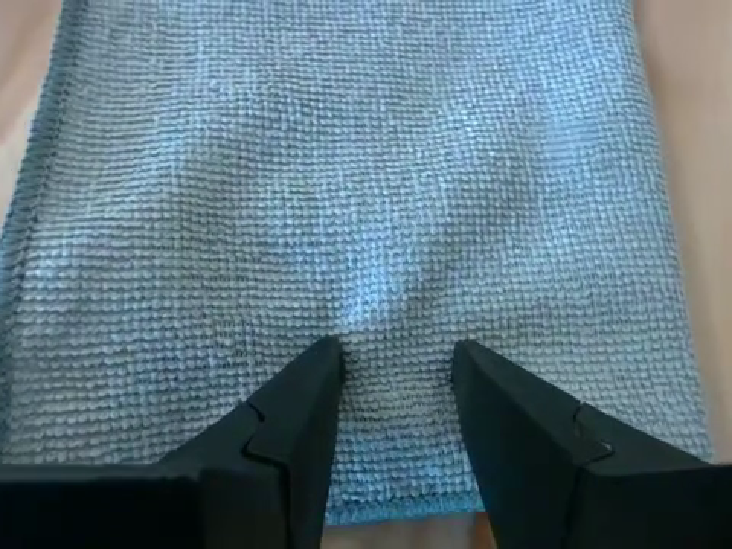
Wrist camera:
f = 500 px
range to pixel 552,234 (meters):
0.112
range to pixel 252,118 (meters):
0.112
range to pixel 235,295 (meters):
0.103
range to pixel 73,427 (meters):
0.091
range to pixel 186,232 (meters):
0.103
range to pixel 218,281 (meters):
0.103
